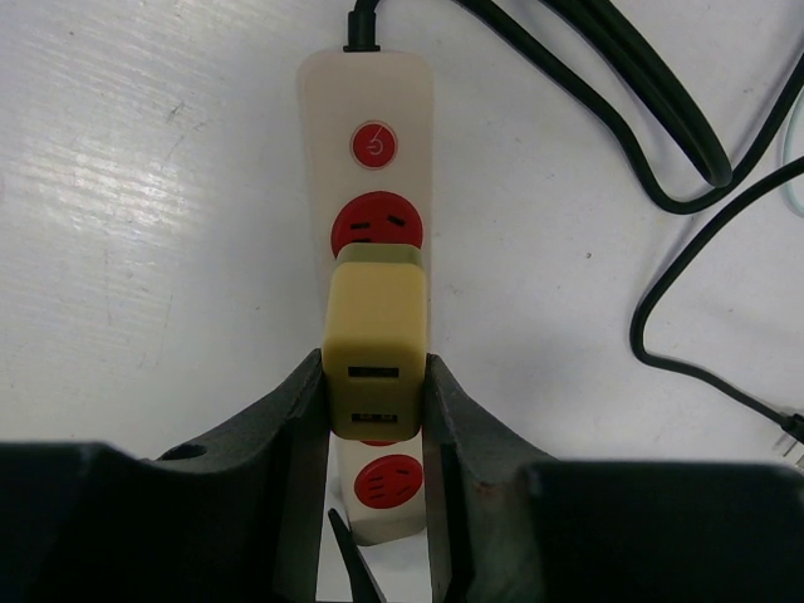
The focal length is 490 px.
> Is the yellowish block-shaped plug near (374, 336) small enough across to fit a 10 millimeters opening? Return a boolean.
False
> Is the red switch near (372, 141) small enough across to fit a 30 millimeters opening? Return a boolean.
True
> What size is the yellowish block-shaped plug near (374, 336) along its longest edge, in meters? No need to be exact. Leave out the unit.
0.06
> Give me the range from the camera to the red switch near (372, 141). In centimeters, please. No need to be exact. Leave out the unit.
18
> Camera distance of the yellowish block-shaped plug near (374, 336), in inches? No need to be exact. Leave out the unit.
5
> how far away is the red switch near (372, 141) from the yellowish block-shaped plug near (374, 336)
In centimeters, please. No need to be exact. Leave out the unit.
8
